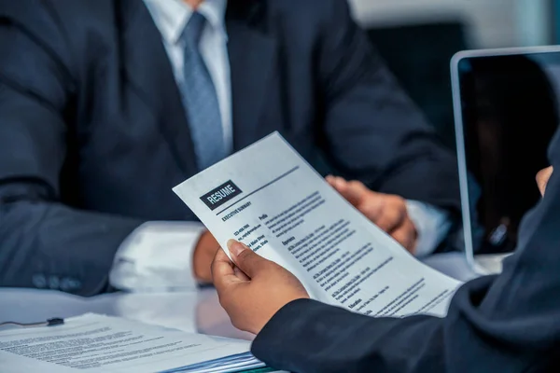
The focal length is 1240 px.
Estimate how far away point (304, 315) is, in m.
1.224
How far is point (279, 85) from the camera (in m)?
2.016
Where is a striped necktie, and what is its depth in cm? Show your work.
Location: (202, 98)
Edge pixels: (192, 14), (211, 165)
Apparent size = √((211 − 192)² + (165 − 14)²) = 152 px
Physical size ≈ 24.0 cm
Distance = focal length × physical size ÷ apparent size = 1240 × 24.0 ÷ 152 = 195.8 cm
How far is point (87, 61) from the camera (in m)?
1.885
